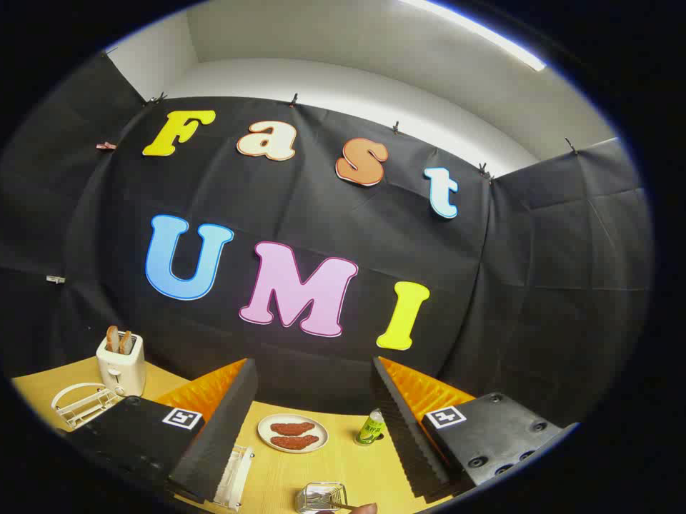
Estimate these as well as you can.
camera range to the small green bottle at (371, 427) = 451 millimetres.
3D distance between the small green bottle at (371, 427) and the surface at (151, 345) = 805 millimetres.
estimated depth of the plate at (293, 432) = 452 millimetres.
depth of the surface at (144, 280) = 612 millimetres.
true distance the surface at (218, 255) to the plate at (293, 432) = 677 millimetres.
